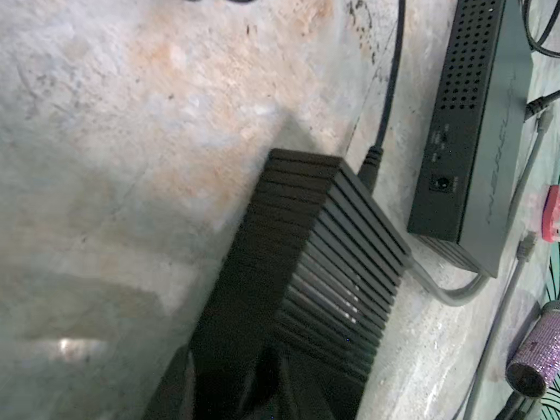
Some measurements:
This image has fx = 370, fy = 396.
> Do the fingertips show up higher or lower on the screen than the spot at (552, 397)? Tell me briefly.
The fingertips are higher in the picture.
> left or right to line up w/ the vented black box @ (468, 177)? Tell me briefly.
Right for the vented black box @ (468, 177).
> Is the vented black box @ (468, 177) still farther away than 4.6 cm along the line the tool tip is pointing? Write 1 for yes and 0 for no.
1
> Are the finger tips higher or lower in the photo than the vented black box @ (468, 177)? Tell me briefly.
The finger tips are lower in the photo.
